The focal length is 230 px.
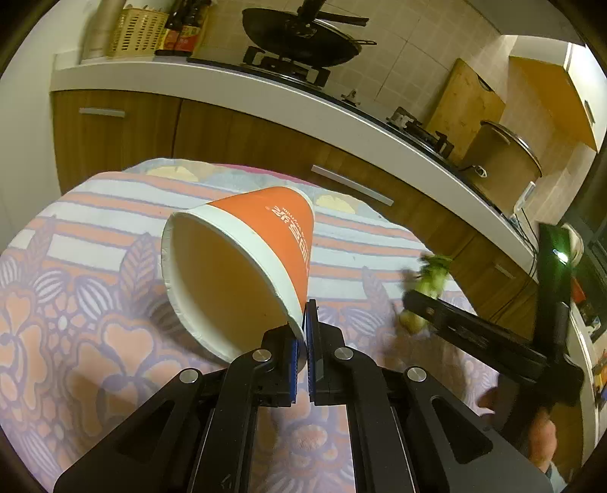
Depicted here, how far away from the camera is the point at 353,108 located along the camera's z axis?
34.2 centimetres

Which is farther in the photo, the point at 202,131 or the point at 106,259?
the point at 202,131

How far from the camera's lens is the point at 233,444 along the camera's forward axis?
3.9 cm

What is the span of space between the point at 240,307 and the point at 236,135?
0.273 m

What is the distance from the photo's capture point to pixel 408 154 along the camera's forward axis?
29.5 cm

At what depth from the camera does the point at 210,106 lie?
266 millimetres

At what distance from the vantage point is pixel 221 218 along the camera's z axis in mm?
78

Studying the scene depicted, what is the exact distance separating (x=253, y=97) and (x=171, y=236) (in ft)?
0.828

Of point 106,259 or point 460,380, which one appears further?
point 460,380

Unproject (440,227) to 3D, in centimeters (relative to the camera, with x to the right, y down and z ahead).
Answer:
(26.2, -4.6, 38.9)

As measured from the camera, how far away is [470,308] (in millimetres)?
272

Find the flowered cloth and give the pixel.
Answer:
(76, 303)

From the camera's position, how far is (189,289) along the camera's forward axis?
0.110 metres

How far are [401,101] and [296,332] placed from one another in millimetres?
933

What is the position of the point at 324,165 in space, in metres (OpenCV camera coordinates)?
(0.032, -0.129, 0.329)

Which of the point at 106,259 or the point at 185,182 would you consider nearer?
the point at 106,259

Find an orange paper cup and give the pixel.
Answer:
(243, 266)

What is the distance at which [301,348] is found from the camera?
0.297 feet

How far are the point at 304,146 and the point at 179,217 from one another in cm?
26.5
